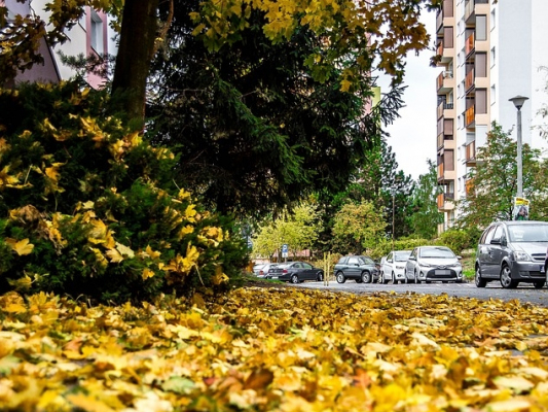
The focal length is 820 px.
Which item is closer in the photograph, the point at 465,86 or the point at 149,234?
the point at 149,234

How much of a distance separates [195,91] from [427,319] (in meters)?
11.3

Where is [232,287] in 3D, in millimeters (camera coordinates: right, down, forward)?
(-382, 760, 7663)

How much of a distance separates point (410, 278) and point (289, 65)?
19304 mm

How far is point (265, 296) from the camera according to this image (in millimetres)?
10765

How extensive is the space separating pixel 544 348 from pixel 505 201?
3460 centimetres

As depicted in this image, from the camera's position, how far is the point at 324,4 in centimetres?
1038

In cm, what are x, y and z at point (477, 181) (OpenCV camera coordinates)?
(979, -116, 3930)

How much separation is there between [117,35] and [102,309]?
18758mm

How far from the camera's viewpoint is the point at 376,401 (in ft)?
8.41

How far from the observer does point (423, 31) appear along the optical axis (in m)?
10.6

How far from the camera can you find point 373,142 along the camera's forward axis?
18.6 meters

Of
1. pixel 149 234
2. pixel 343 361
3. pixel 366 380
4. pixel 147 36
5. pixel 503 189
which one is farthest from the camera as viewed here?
pixel 503 189

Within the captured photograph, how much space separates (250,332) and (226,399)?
2.41m

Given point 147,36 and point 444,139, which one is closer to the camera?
point 147,36

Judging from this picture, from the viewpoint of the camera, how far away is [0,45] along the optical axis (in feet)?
42.9

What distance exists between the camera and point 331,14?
10.7 metres

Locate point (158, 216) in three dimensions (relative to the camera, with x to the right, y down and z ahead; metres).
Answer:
(-0.93, 0.09, 6.71)

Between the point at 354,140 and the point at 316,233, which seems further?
the point at 316,233

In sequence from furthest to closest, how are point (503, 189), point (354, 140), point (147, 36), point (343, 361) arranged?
point (503, 189) → point (354, 140) → point (147, 36) → point (343, 361)

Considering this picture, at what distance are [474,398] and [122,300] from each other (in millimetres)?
4054

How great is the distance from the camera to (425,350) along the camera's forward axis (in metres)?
4.18

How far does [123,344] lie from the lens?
158 inches
